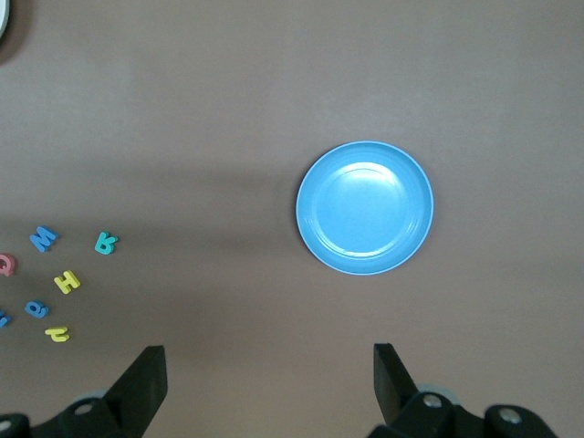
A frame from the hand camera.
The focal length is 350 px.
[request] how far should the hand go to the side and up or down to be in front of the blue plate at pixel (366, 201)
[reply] 12.2 centimetres to the right / 4.6 centimetres up.
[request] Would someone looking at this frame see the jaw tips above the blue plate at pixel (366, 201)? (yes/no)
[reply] No.
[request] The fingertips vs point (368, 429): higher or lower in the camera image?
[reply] Higher.
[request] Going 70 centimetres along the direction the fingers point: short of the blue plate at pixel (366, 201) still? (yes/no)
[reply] No.
